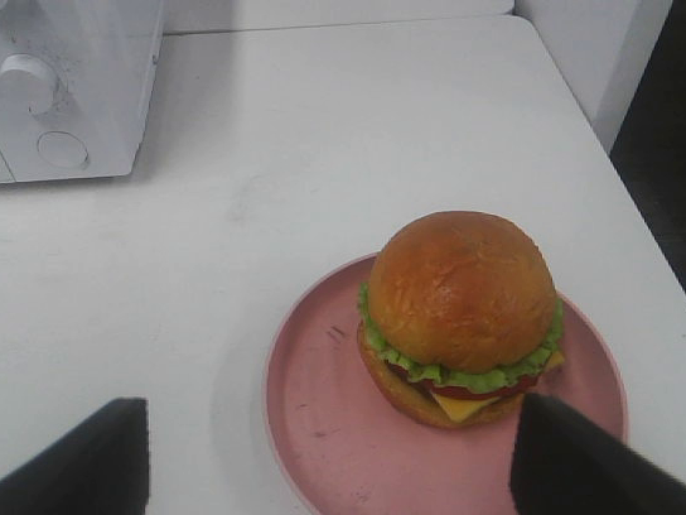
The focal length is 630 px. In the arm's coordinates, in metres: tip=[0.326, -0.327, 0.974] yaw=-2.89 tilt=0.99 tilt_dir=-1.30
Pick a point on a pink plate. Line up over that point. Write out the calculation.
Pink plate: at (343, 441)
Where the gripper would land: below the picture
Error right in the picture ≈ 0.008 m
Error up in the picture ≈ 0.091 m
Picture right, in the arm's axes = (cos(yaw), sin(yaw)) = (cos(-2.89), sin(-2.89)) = (-0.969, -0.249)
Picture up, in the arm's axes = (-sin(yaw), cos(yaw)) = (0.249, -0.969)
Move = error right × picture right + error up × picture up = 0.008 × (-0.969, -0.249) + 0.091 × (0.249, -0.969) = (0.015, -0.090) m
Goal = tip + move = (0.326, -0.327) + (0.015, -0.090) = (0.341, -0.417) m
Distance to move = √(0.015² + (-0.090)²) = 0.091 m
Lined up already (within 0.02 m)? 0.091 ≥ 0.02, so no
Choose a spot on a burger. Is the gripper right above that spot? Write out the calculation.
Burger: at (462, 309)
Where the gripper would land: below the picture
Error right in the picture ≈ 0.064 m
Error up in the picture ≈ 0.121 m
Picture right, in the arm's axes = (cos(yaw), sin(yaw)) = (cos(-2.89), sin(-2.89)) = (-0.969, -0.249)
Picture up, in the arm's axes = (-sin(yaw), cos(yaw)) = (0.249, -0.969)
Move = error right × picture right + error up × picture up = 0.064 × (-0.969, -0.249) + 0.121 × (0.249, -0.969) = (-0.032, -0.133) m
Goal = tip + move = (0.326, -0.327) + (-0.032, -0.133) = (0.294, -0.460) m
Distance to move = √((-0.032)² + (-0.133)²) = 0.137 m
Lined up (within 0.02 m)? 0.137 ≥ 0.02, so no
